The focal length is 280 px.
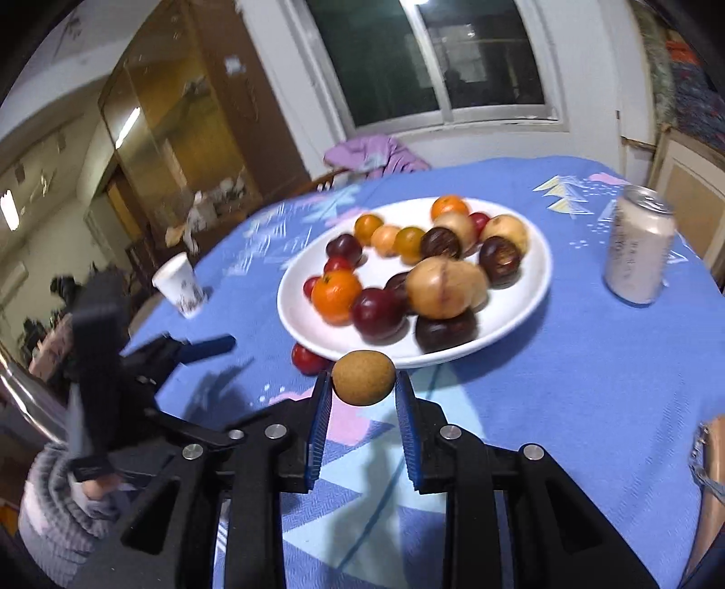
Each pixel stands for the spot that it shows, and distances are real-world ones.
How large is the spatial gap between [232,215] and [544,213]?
4.113ft

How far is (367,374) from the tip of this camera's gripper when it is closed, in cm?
1.2

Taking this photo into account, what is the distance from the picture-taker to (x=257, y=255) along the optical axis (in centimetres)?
47.4

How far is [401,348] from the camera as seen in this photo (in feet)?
0.667

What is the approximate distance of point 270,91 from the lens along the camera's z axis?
3.522 feet

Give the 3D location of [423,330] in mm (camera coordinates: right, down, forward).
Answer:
(39, 15, 182)

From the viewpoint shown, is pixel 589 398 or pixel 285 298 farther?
pixel 285 298

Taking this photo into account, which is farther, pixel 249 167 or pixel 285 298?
pixel 249 167

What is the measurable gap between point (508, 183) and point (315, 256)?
1.077 ft

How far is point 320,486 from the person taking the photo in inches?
6.01

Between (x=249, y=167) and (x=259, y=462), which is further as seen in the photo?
(x=249, y=167)

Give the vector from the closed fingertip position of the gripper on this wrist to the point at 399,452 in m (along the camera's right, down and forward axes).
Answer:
(0.021, 0.053, 0.028)

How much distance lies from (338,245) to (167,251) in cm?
169.4

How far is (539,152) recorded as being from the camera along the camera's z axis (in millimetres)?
948

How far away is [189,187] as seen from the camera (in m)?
1.458

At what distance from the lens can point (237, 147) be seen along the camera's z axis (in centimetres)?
98.0

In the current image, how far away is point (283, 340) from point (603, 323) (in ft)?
0.967

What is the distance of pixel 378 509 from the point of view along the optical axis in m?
0.132

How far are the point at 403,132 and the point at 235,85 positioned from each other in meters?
0.876

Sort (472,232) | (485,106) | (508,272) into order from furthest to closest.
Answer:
(485,106), (472,232), (508,272)

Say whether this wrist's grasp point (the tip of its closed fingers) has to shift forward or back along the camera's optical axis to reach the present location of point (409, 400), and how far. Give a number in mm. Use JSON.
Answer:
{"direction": "back", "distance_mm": 32}

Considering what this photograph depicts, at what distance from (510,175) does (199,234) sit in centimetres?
141.1

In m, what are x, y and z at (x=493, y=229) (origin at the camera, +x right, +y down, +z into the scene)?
(0.116, -0.071, 0.224)

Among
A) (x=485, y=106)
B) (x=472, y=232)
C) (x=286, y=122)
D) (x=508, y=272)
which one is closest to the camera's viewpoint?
(x=508, y=272)

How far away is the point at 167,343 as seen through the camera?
0.657ft

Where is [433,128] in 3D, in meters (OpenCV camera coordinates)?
(0.340, -0.885, 1.136)

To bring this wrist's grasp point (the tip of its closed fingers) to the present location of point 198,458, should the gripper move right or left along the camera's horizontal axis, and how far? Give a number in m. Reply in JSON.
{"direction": "left", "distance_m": 0.048}
